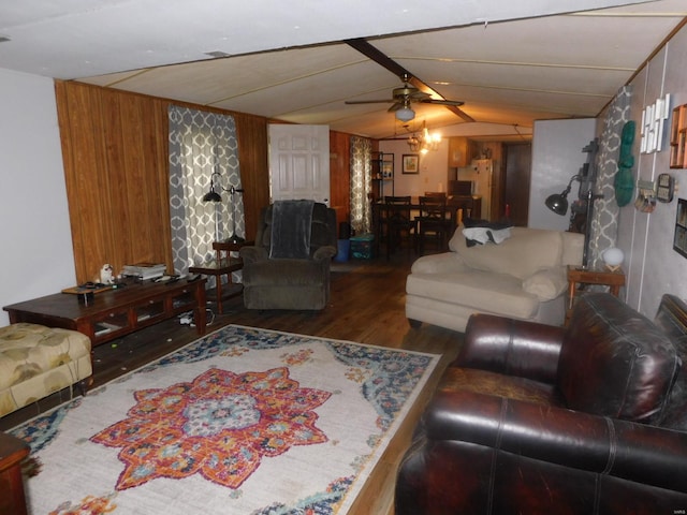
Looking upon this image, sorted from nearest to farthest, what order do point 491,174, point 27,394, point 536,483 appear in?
point 536,483, point 27,394, point 491,174

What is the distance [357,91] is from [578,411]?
4.65m

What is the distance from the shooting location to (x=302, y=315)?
4465mm

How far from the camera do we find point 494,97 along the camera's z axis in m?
5.28

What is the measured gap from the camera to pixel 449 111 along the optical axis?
732 cm

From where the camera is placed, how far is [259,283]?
14.4 feet

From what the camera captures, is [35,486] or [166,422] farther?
[166,422]

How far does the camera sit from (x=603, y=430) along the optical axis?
135cm

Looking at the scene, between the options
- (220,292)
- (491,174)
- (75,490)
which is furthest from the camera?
(491,174)

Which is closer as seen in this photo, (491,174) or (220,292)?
(220,292)

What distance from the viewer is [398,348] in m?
3.61

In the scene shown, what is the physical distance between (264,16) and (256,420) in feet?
6.65

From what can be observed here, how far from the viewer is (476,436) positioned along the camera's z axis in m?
1.43

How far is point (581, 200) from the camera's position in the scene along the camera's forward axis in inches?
194

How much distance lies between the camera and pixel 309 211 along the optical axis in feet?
16.3

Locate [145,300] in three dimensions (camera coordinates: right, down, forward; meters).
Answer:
(-1.43, 0.31, 3.35)

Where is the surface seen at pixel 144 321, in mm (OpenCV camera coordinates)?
(-1447, 464, 3375)

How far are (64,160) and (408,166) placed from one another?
24.2 ft

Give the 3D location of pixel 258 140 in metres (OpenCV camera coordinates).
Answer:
(-1.11, -1.53, 6.06)

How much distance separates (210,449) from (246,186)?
409 cm

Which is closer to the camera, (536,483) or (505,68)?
(536,483)

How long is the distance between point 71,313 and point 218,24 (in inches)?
80.8

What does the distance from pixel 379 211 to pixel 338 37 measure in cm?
518
